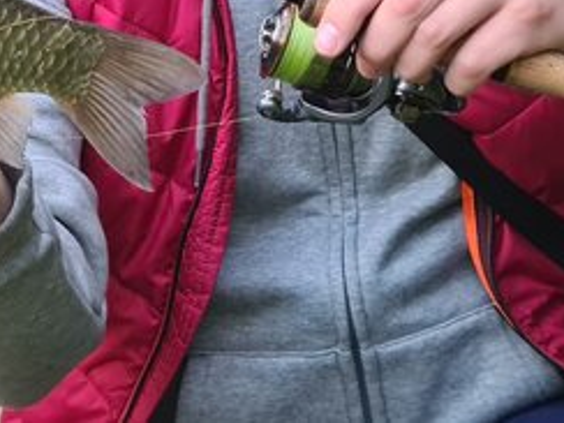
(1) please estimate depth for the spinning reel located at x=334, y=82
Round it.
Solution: 4ft
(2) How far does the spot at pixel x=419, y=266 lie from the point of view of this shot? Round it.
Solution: 5ft
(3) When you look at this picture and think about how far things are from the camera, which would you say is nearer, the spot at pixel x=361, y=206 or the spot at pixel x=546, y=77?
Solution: the spot at pixel x=546, y=77
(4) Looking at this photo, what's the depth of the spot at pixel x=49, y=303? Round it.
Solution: 4ft
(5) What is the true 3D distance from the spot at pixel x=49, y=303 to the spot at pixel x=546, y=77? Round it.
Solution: 1ft
